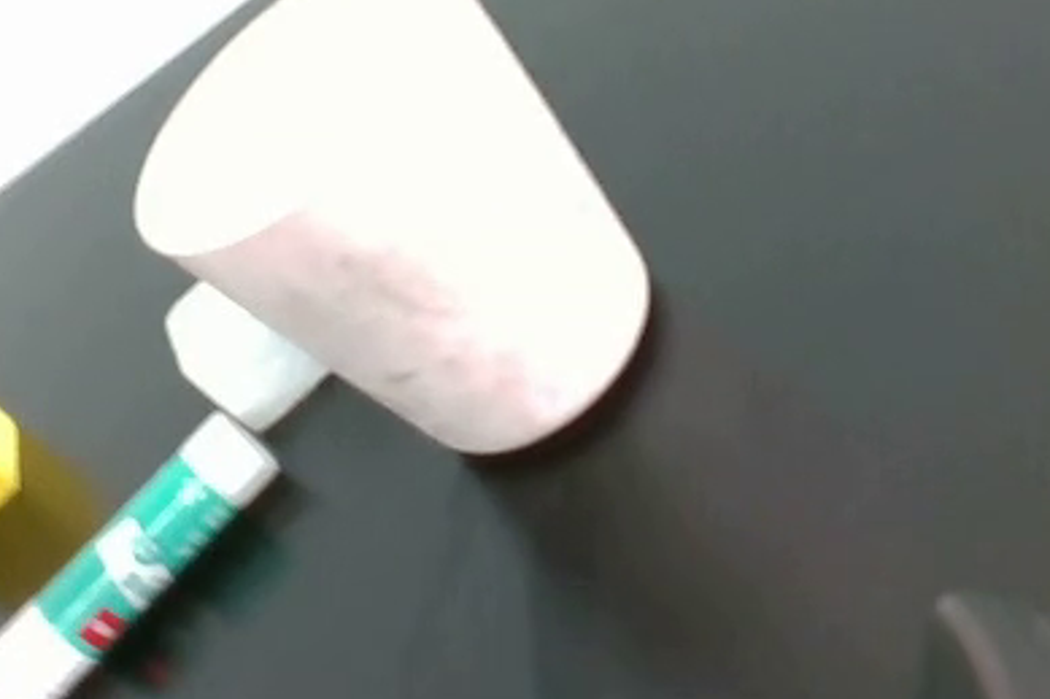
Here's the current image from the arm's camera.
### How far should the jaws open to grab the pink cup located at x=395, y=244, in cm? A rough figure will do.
6

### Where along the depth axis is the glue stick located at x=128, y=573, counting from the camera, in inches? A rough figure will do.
13

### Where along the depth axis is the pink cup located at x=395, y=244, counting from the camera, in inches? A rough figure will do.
10

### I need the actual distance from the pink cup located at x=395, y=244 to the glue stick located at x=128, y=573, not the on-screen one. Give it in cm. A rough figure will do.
12

